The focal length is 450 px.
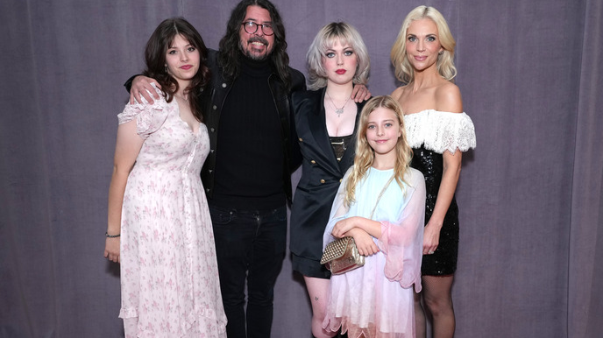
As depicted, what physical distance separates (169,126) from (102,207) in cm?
140

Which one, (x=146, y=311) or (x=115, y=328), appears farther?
(x=115, y=328)

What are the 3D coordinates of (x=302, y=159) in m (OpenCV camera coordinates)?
(0.01, -0.05, 2.45)

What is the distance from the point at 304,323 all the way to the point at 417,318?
3.03ft

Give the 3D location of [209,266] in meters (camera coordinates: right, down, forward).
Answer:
(-0.44, 0.47, 2.17)

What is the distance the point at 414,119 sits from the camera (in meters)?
2.08

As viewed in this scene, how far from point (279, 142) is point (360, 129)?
520mm

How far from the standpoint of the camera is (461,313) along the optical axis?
2.83 meters

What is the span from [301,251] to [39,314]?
2134 mm

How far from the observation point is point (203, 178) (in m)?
2.29

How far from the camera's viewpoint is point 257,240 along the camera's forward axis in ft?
7.79

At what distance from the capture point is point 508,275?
110 inches

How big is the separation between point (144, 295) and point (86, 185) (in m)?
1.36

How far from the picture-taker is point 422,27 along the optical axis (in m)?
2.09

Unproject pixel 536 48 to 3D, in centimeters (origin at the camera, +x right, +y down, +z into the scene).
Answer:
(140, -72, 262)

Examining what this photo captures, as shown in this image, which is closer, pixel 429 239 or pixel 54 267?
pixel 429 239

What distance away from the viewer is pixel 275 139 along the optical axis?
7.69 ft

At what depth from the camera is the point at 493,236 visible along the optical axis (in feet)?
9.08

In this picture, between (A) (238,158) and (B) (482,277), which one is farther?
(B) (482,277)

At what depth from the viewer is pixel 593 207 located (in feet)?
8.51

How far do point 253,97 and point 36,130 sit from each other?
1.73 metres
